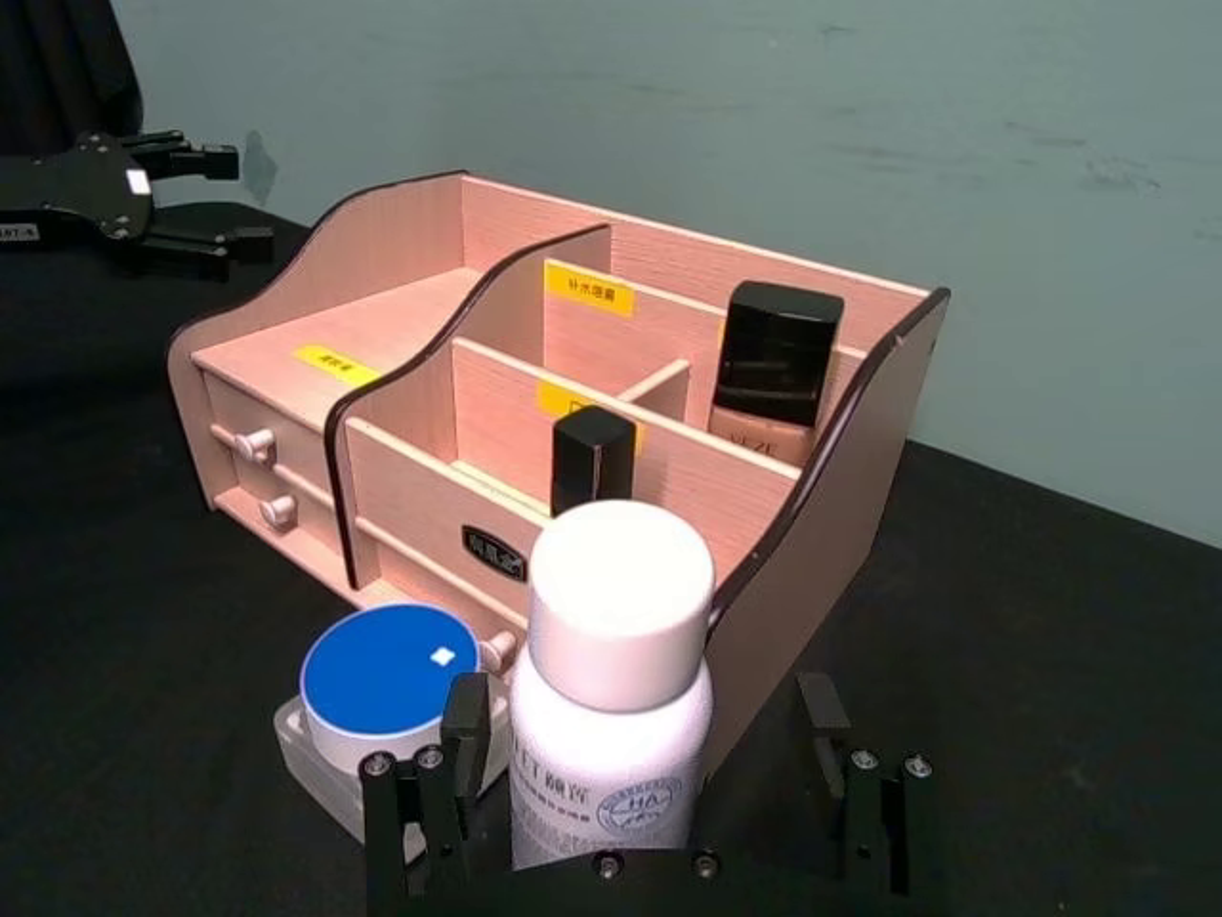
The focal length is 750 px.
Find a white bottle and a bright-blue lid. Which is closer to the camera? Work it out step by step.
White bottle: pixel (613, 686), depth: about 13.7 cm
Bright-blue lid: pixel (379, 673), depth: about 22.6 cm
Comparison: 13.7 < 22.6
Closer: white bottle
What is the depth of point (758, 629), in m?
0.24
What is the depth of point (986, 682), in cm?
30.5
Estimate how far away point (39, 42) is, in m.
0.80
